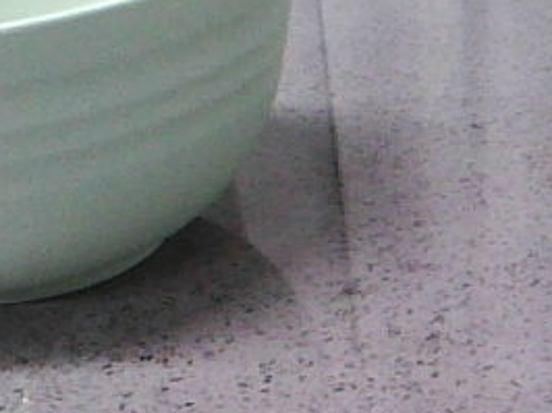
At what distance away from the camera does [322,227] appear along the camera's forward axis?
0.345 meters

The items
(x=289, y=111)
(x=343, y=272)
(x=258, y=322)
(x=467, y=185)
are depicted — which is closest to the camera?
(x=258, y=322)

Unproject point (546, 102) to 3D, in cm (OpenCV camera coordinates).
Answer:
(11.3, -4.3, 42.4)

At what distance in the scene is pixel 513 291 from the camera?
0.957 ft

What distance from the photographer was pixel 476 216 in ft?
1.106

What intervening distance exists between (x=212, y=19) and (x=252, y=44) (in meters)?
0.023

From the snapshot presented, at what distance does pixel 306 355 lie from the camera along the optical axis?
0.275 metres

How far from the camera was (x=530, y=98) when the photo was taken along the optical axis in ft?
1.414

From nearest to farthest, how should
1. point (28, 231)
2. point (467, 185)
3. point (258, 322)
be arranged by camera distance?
1. point (28, 231)
2. point (258, 322)
3. point (467, 185)

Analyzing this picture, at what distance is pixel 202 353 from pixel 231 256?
0.189 ft

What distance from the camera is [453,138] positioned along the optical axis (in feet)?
1.322

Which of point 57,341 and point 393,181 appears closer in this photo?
point 57,341

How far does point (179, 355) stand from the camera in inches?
11.15

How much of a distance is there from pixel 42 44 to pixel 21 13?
0.187 meters

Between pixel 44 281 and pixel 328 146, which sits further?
pixel 328 146

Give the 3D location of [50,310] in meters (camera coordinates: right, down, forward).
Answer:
(-0.068, 0.032, 0.315)

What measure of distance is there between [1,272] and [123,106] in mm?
61

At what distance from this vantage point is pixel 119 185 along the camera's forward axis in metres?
0.273

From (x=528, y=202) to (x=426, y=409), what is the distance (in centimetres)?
11.9

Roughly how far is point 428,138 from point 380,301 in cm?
12.7

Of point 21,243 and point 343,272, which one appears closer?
point 21,243

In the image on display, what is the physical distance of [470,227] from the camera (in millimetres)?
332

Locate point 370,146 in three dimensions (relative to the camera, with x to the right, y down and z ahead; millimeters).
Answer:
(37, -24, 404)
